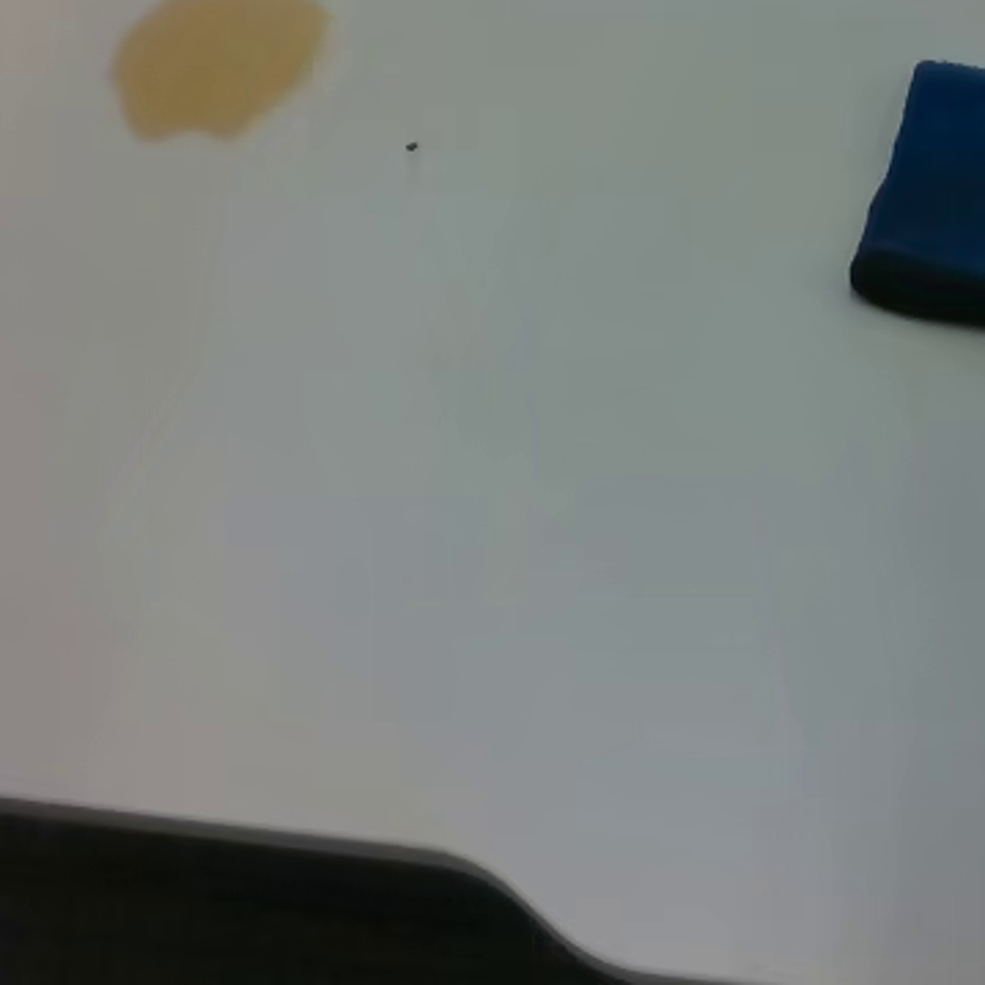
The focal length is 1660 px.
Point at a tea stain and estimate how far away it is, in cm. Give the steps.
Position in the image: (218, 53)
Edges: (116, 58), (314, 58)
Apparent size = 314 - 116 = 198 px
Real size ≈ 7.2 cm
Distance = focal length · real size / apparent size = 1660 · 7.2 / 198 = 60.4 cm
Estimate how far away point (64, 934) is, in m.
0.454
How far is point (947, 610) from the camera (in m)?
0.504
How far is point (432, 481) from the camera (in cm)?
52.8
